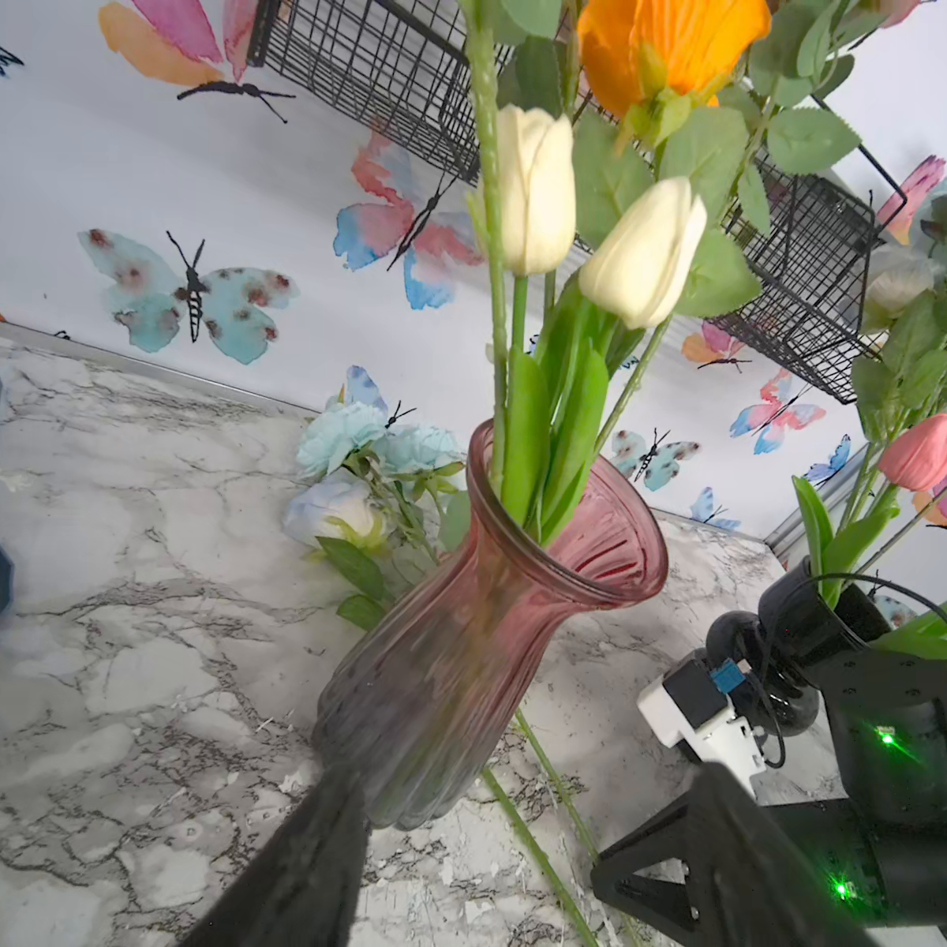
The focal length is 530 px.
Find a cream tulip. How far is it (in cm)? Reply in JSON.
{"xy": [634, 274], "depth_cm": 17.0}
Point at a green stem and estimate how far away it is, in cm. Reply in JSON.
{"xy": [508, 806], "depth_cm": 34.7}
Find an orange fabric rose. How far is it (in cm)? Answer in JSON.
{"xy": [698, 34], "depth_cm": 19.2}
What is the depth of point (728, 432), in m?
0.74
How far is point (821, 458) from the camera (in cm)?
84.5
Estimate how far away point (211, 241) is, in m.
0.42
